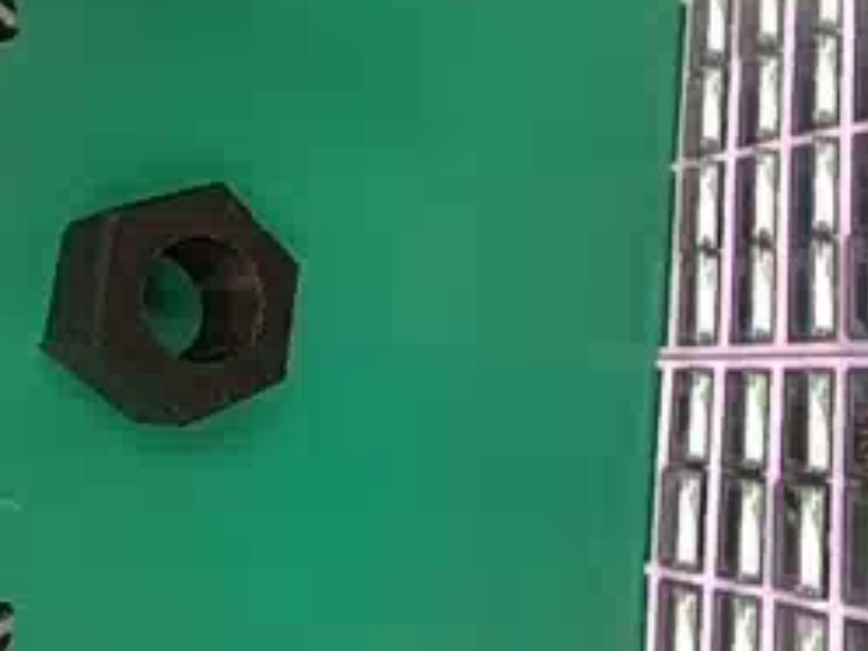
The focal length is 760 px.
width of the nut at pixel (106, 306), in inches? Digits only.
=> 3.8
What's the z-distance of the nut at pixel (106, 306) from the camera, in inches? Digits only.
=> 10.5
